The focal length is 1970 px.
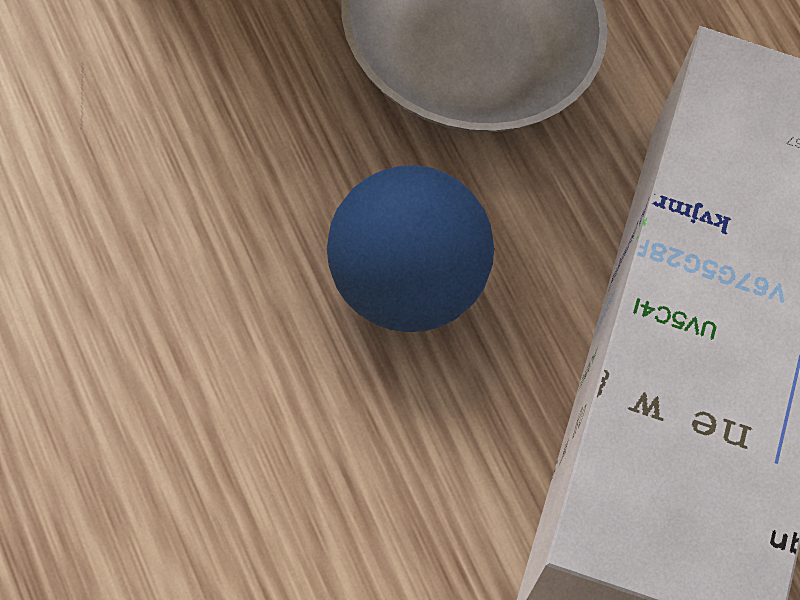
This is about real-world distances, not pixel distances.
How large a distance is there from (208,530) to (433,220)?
12.5cm

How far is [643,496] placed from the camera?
0.593m

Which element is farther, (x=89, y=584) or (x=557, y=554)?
(x=89, y=584)

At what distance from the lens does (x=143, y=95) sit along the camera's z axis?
0.717 metres

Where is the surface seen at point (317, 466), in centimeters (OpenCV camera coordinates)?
(-2.8, 5.6, 65.8)

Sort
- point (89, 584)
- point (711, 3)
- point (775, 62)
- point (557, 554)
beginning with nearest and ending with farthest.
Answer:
point (557, 554), point (89, 584), point (775, 62), point (711, 3)

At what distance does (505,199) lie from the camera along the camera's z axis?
2.350ft

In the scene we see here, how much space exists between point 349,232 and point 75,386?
10.6 centimetres

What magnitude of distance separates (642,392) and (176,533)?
15.9 centimetres

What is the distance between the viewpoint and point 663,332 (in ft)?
2.036

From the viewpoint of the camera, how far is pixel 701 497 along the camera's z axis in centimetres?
59.6

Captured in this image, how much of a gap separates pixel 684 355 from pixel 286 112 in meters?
0.188

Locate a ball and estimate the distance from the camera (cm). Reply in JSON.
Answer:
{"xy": [410, 248], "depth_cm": 64.0}

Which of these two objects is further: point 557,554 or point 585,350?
point 585,350

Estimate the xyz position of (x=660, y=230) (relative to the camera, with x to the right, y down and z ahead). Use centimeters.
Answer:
(8.4, -2.3, 63.8)

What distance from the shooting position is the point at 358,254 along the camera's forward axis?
0.646 metres

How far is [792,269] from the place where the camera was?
63.7cm

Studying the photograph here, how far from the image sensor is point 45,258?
68.1cm
